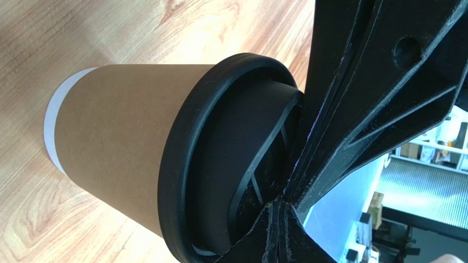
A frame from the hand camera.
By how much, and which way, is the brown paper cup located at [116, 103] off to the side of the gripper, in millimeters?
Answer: 61 millimeters to the left
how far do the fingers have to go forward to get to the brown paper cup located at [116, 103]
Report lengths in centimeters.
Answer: 2 centimeters
